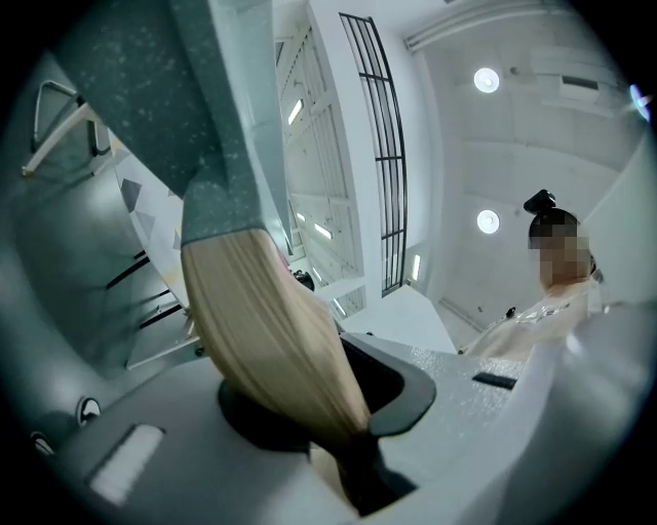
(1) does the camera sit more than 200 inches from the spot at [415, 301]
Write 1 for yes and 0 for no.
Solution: 0
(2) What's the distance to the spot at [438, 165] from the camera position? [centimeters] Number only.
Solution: 274.8
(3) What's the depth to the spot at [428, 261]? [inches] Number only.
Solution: 167.1
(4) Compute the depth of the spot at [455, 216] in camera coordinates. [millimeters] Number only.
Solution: 3240
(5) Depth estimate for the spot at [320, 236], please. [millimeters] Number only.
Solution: 4906
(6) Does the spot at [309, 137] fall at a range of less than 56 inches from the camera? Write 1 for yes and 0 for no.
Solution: 0
